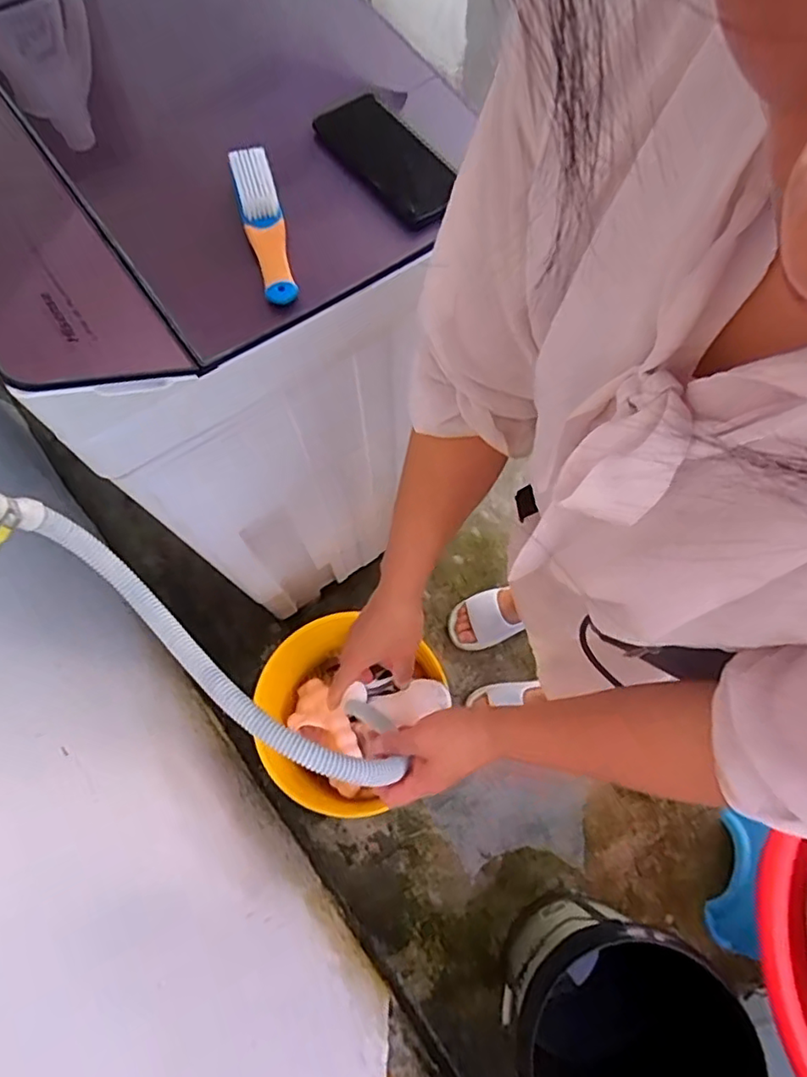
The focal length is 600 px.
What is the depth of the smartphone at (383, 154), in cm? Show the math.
Opposite edges: (326, 112), (440, 221)
True size parallel to the image plane ≈ 14.7 cm
Size in the image = √((440 - 326)² + (221 - 112)²) = 158 px
Depth = focal length × true size / size in the image = 600 × 14.7 / 158 = 55.8 cm
